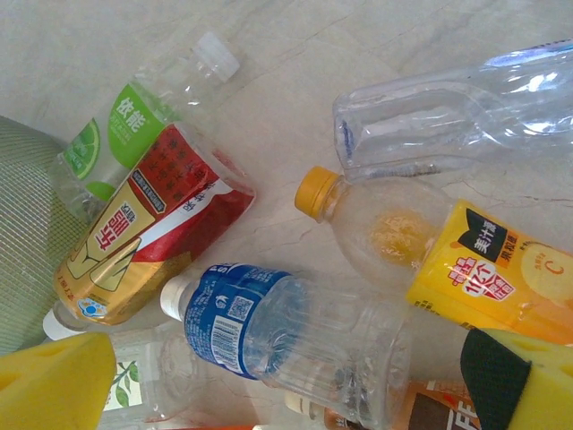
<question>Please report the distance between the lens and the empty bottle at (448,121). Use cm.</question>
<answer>18.7 cm</answer>
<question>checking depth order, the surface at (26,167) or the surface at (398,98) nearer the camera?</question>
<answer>the surface at (398,98)</answer>
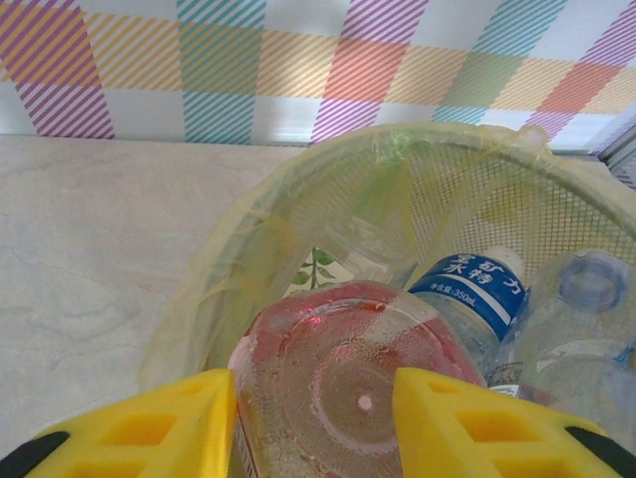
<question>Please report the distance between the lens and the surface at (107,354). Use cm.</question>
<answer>37.5 cm</answer>
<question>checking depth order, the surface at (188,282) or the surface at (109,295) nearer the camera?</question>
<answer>the surface at (188,282)</answer>
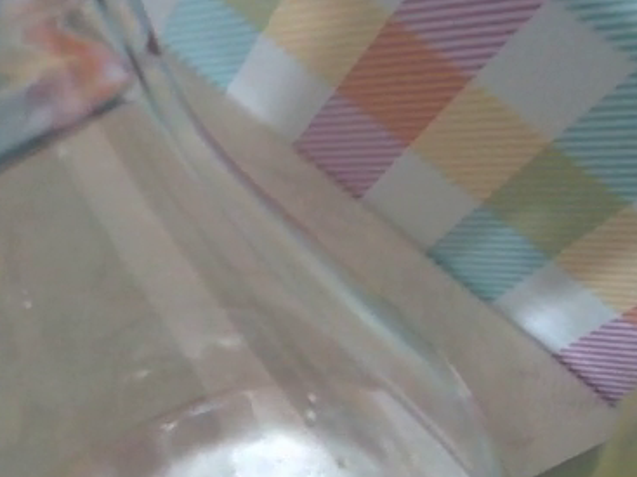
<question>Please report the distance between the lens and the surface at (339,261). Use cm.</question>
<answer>64.5 cm</answer>
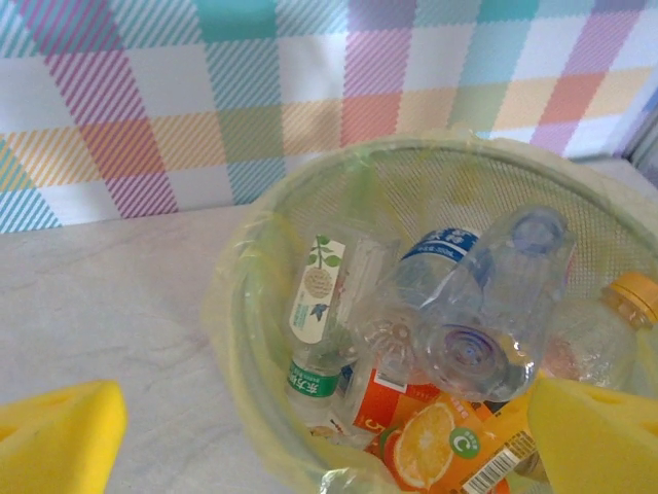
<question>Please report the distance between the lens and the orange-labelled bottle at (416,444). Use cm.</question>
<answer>23.5 cm</answer>
